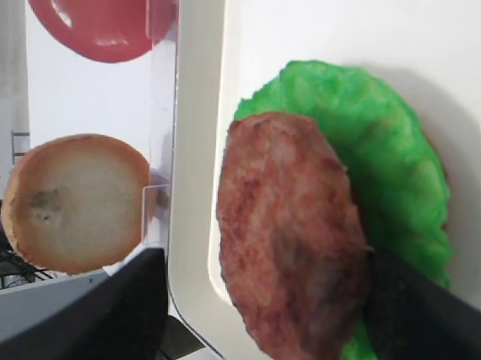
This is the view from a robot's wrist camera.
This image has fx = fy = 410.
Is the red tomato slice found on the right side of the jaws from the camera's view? no
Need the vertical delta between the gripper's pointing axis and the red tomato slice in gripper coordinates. up: 6.6 cm
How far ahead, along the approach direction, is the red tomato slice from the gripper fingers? 15.6 cm
